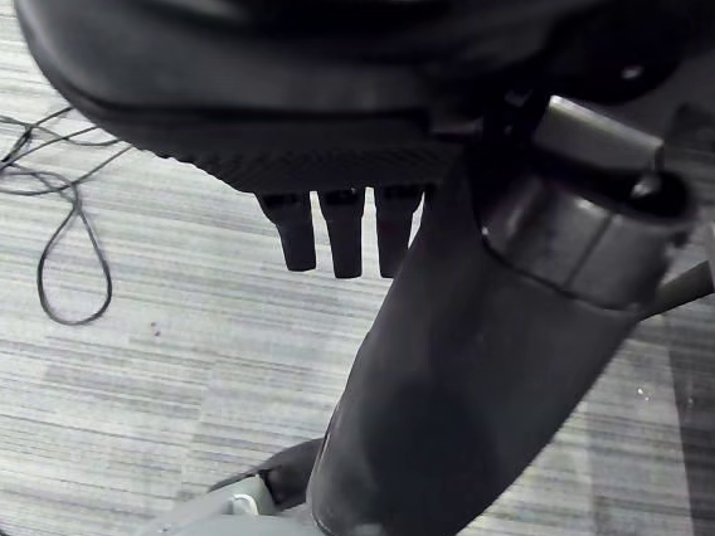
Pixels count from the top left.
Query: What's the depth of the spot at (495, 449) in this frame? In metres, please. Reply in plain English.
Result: Relative to the camera, the spot at (495, 449) sits at a depth of 0.065 metres.
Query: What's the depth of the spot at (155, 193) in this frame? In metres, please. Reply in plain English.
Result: Relative to the camera, the spot at (155, 193) sits at a depth of 0.661 metres.
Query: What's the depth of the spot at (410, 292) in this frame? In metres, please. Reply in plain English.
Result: Relative to the camera, the spot at (410, 292) sits at a depth of 0.066 metres.
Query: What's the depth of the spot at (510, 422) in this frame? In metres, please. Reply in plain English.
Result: Relative to the camera, the spot at (510, 422) sits at a depth of 0.063 metres.
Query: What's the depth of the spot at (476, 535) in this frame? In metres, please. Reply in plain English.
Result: Relative to the camera, the spot at (476, 535) sits at a depth of 0.484 metres.
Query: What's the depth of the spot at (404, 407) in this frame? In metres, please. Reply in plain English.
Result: Relative to the camera, the spot at (404, 407) sits at a depth of 0.073 metres.
